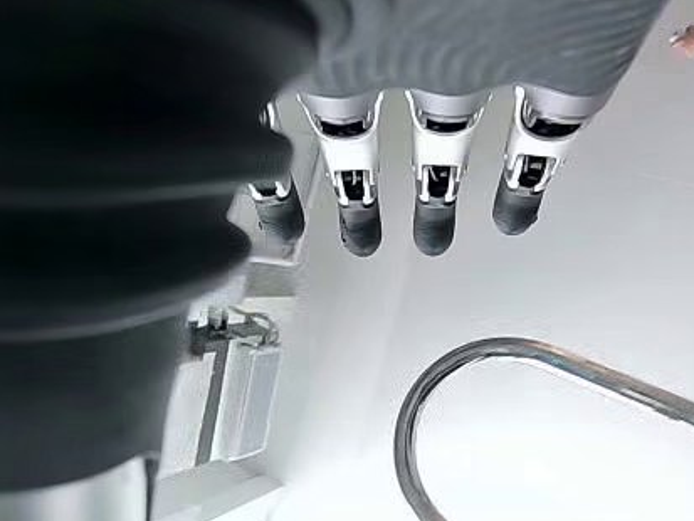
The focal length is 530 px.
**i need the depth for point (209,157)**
6.4 cm

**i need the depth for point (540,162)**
16.1 cm

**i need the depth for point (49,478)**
6.9 cm

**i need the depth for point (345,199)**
18.4 cm

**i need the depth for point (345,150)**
16.6 cm

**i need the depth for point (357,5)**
9.3 cm

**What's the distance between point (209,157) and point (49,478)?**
4.5 cm

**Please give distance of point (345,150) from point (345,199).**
2.2 cm

